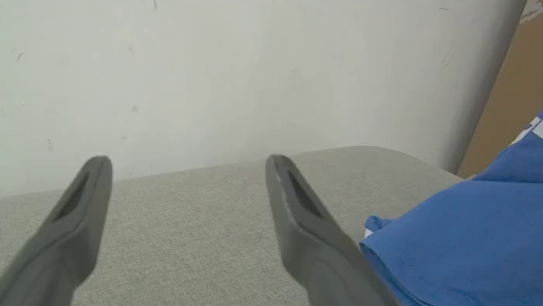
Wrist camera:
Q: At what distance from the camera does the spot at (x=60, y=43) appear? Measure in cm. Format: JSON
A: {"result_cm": 43.6}
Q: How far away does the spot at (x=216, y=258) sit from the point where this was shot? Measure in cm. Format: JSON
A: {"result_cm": 33.1}
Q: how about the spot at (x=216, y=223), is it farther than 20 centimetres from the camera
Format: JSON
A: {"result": true}
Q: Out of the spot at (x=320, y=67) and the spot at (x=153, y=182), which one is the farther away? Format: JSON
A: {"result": "spot at (x=320, y=67)"}
